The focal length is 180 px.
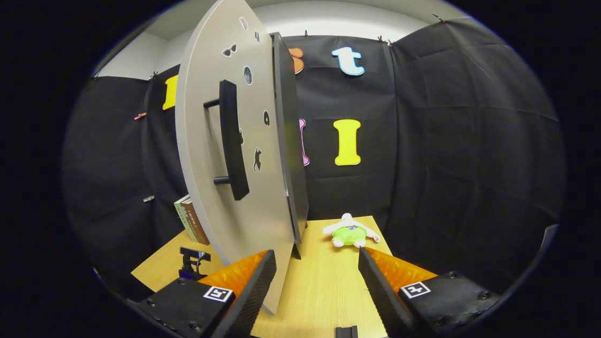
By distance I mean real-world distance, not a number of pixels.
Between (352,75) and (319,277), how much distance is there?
516 mm

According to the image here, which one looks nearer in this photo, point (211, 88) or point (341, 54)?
point (211, 88)

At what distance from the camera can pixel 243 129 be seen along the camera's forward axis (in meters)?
0.12

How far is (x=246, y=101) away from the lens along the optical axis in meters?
0.12

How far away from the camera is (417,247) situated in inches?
13.85

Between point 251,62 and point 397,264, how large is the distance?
21.3cm

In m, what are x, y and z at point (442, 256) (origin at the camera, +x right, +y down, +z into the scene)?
(0.359, 0.252, 0.265)

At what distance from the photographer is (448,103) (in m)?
0.24

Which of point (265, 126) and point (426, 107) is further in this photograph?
point (426, 107)

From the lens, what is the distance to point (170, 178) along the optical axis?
0.54m

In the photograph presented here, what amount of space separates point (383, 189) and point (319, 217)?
0.21 meters

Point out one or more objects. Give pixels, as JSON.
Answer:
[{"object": "door", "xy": [211, 154]}]

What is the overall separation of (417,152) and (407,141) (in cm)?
4.6

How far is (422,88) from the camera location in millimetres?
295

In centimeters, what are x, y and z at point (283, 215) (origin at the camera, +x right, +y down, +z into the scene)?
(-2.1, 6.5, 20.5)

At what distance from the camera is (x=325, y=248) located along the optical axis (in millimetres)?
298

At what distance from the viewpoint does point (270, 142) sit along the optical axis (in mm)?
177

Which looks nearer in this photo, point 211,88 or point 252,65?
point 211,88
